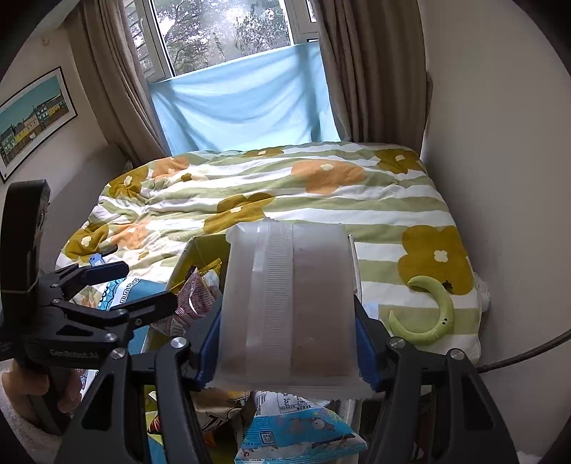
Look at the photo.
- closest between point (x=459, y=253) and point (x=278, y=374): point (x=278, y=374)
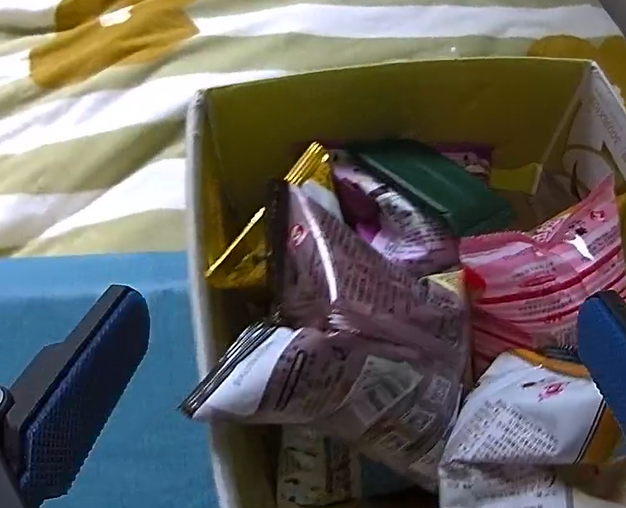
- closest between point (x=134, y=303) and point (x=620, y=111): point (x=134, y=303)
